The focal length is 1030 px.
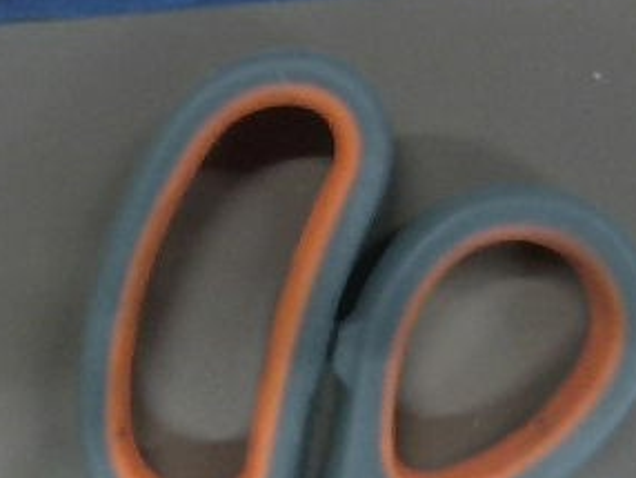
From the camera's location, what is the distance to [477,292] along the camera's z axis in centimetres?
15.4

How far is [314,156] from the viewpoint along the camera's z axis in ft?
0.489

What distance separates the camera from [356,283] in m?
0.149

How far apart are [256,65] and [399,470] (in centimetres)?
6.0

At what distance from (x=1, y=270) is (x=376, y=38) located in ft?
0.207

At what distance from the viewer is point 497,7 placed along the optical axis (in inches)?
5.92

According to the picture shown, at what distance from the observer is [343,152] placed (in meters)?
0.143

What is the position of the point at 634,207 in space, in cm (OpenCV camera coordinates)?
(4.6, -0.4, 15.6)

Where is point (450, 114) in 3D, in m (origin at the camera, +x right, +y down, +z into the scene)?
(0.019, -0.018, 0.151)

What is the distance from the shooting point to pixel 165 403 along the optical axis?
0.493 feet

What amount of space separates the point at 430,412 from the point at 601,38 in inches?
2.33

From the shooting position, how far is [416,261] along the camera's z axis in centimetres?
14.5

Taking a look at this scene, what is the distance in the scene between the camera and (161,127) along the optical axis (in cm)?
14.6

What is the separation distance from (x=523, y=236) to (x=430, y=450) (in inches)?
1.36

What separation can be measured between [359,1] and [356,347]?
49 mm

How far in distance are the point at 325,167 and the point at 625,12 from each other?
0.048 m

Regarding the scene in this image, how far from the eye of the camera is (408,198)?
15.2cm

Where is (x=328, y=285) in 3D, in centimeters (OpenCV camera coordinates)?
(0.1, 0.6, 14.3)
